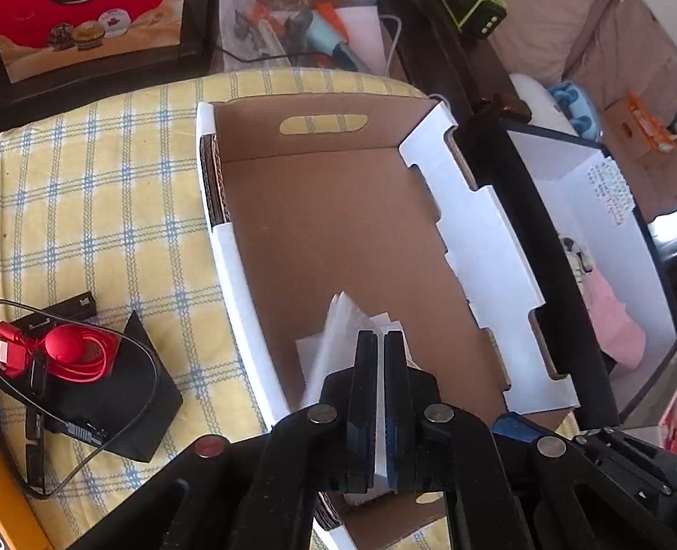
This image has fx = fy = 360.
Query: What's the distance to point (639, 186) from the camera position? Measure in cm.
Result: Looks like 100.2 centimetres.
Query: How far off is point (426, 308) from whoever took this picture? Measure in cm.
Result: Depth: 25.3 centimetres.
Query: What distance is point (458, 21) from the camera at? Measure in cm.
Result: Close to 45.9 centimetres.
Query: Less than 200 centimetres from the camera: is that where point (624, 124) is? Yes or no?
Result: Yes
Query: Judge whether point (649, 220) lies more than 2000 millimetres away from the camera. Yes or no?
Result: No
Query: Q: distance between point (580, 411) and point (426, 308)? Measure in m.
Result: I get 0.199 metres.
